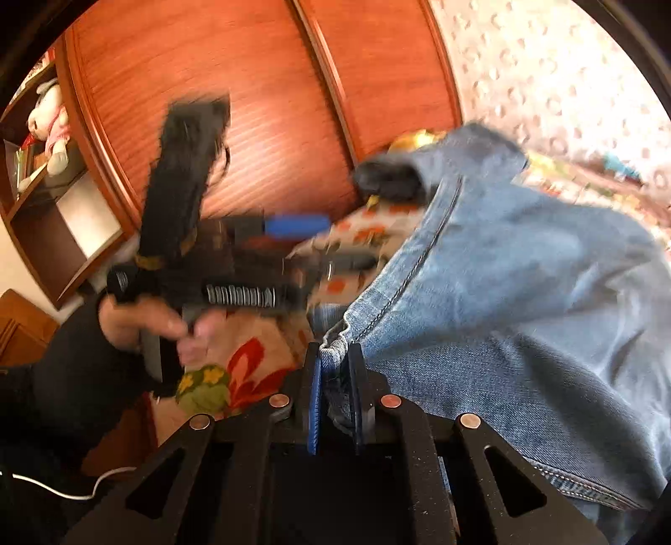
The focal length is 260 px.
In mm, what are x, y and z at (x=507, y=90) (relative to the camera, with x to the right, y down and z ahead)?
(1289, -1471, 1238)

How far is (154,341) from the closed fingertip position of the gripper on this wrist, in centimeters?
12.8

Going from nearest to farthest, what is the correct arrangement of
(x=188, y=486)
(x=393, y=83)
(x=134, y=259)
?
(x=188, y=486), (x=134, y=259), (x=393, y=83)

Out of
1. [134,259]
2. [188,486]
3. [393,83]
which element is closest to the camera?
[188,486]

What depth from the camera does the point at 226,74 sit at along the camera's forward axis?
1.847ft

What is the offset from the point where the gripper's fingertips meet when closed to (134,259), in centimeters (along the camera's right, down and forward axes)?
(-12.8, -5.5, 0.7)

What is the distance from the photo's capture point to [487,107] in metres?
1.483

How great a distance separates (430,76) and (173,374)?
1.347 m

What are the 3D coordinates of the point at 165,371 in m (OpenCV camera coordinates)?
(-0.125, 0.062, 0.165)

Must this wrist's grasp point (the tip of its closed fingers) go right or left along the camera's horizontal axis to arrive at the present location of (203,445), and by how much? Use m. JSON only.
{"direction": "left", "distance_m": 0.037}

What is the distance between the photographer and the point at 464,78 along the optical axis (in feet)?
4.777

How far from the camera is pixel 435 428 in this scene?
0.232 feet

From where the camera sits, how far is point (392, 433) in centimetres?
7.0

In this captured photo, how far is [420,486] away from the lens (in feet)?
0.151

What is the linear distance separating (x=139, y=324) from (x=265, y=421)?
0.135 m

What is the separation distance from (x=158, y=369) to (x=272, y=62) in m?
0.904

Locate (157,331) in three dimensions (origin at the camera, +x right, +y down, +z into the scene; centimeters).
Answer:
(-11.5, 2.8, 14.7)

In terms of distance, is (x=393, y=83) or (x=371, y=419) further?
(x=393, y=83)

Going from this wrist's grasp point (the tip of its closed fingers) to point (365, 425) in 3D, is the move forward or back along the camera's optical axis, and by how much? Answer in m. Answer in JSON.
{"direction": "back", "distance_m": 0.057}

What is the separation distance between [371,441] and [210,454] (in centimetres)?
4.7

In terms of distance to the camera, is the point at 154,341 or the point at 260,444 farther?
the point at 154,341

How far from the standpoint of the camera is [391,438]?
68mm

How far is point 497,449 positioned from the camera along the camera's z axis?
54mm

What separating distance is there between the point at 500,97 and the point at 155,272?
2317mm

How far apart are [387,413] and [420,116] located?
3.956 feet

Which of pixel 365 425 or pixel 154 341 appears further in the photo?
pixel 154 341

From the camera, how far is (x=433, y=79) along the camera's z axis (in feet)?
2.866
